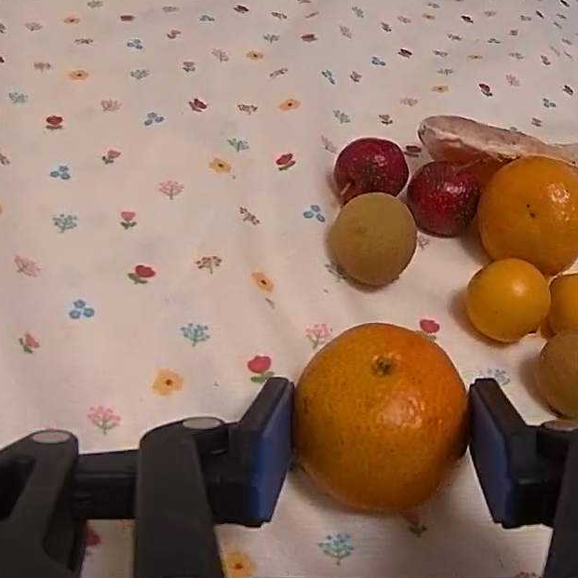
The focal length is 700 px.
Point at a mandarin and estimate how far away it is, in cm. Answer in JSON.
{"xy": [381, 416], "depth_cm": 13.4}
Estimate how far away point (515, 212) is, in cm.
22.0
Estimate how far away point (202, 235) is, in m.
0.208
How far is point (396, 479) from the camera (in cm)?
13.3
